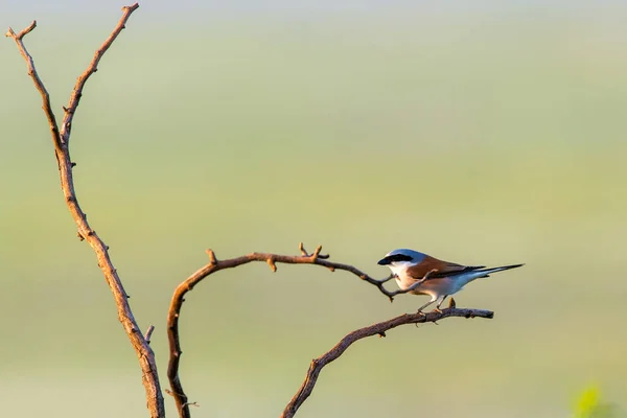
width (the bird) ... 0.05 m.
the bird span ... 0.17 m.
